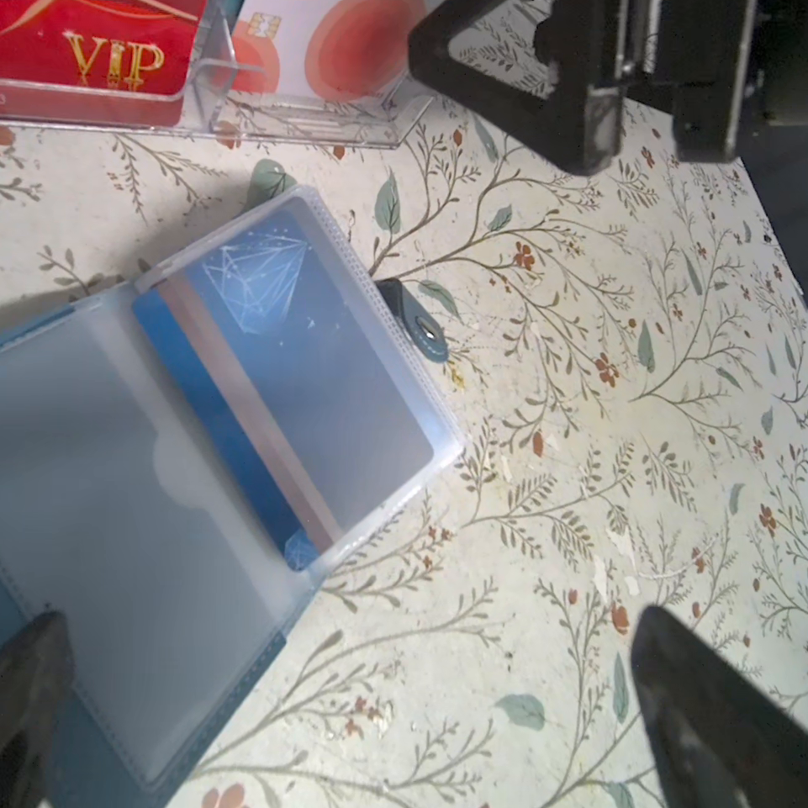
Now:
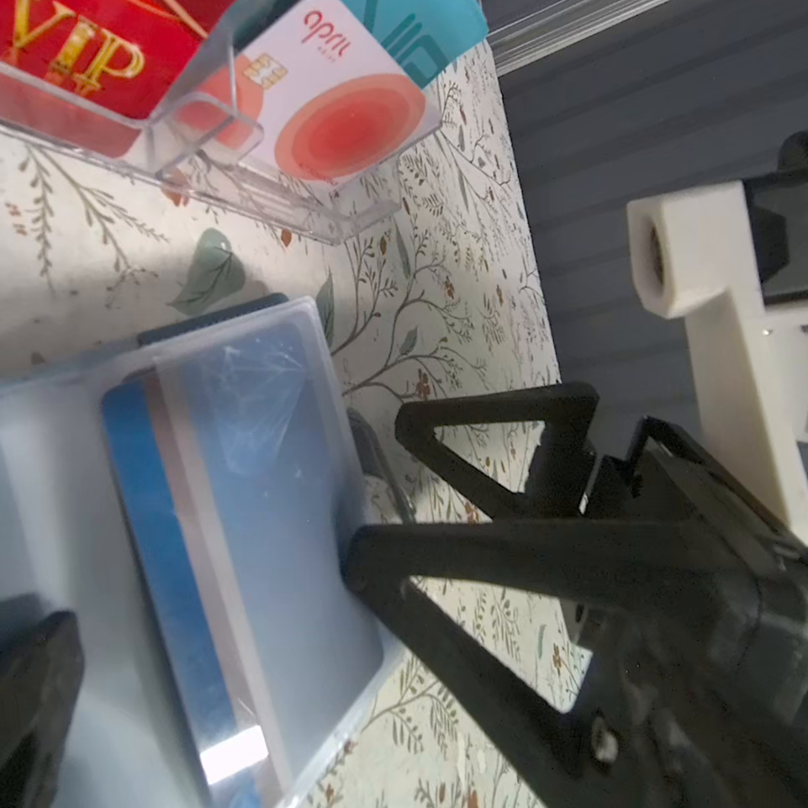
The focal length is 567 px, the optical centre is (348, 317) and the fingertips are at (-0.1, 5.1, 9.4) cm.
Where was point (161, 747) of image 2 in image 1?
[238, 512]
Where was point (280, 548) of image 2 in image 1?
[305, 379]
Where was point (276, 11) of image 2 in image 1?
out of view
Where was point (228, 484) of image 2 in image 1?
[244, 341]
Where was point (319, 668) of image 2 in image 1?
[367, 462]
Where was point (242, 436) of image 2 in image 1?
[250, 307]
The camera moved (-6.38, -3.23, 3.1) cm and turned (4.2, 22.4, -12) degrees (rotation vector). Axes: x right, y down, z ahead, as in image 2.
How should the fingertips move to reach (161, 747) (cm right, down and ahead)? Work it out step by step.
Match in image 1: (238, 512)
Lens distortion: small
Corrected for the turn = (238, 512) rotated by (-4.2, -22.4, 12) degrees = (-89, 543)
Shift in x = -89 - 161 = -250 px
Pixels from centre = -89 - 348 = -437 px
Depth = (focal length * move right - pixels from centre * move ahead) / shift = (567 * (-6.38) - (-437) * 3.1) / (-250) = (-3617.46 - (-1354.7)) / (-250) = -2262.76 / (-250) = 9.1 cm
Right of the camera ≈ -3.0 cm
Down from the camera ≈ 6.4 cm
Offset = (right, down, depth) - fingertips = (-3.0, 6.4, 9.1) - (-0.1, 5.1, 9.4) = (-2.9, 1.3, -0.3) cm
Would closing now pinch that exact spot? maybe
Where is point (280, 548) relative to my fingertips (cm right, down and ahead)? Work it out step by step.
Match in image 1: (305, 379)
Lens distortion: small
Corrected for the turn = (305, 379) rotated by (-4.2, -22.4, 12) degrees = (43, 395)
Shift in x = 43 - 280 = -237 px
Pixels from centre = 43 - 348 = -305 px
Depth = (focal length * move right - pixels from centre * move ahead) / shift = (567 * (-6.38) - (-305) * 3.1) / (-237) = (-3617.46 - (-945.5)) / (-237) = -2671.96 / (-237) = 11.3 cm
Right of the camera ≈ -1.3 cm
Down from the camera ≈ 4.3 cm
Offset = (right, down, depth) - fingertips = (-1.3, 4.3, 11.3) - (-0.1, 5.1, 9.4) = (-1.2, -0.8, 1.9) cm
Would closing now pinch that exact spot? no
